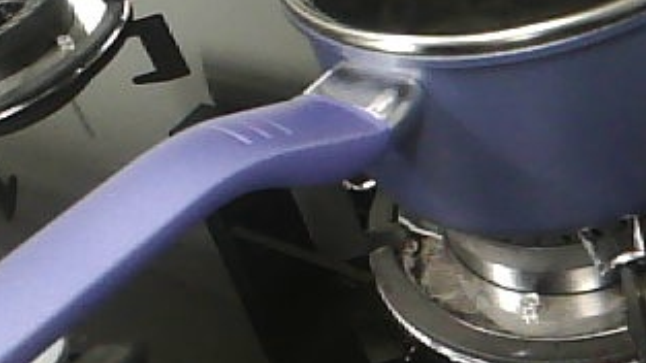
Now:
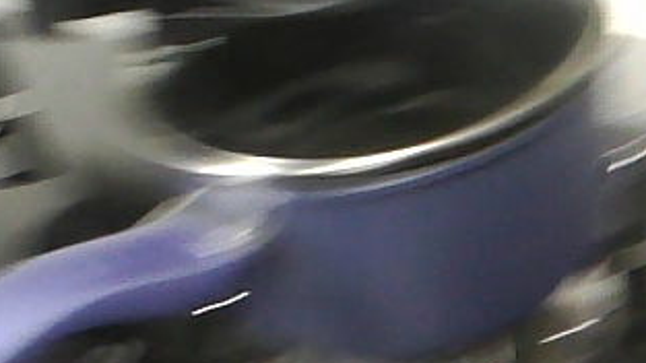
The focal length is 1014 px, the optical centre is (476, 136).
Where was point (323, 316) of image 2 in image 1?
[468, 193]
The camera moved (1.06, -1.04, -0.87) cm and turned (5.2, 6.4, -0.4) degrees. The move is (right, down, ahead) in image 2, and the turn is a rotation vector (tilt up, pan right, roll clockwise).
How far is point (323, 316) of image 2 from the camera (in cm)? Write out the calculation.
Match in image 1: (468, 193)
Lens distortion: small
With the camera's turn undone = (468, 193) rotated by (-5.2, -6.4, 0.4) degrees = (353, 286)
Parallax in x = 353 - 323 = 30 px
Pixels from centre = 353 - 476 = -123 px
Depth = (focal length * move right - pixels from centre * move ahead) / parallax = (1014 * 1.06 - (-123) * (-0.87)) / 30 = (1074.84 - 107.01) / 30 = 967.83 / 30 = 32.3 cm
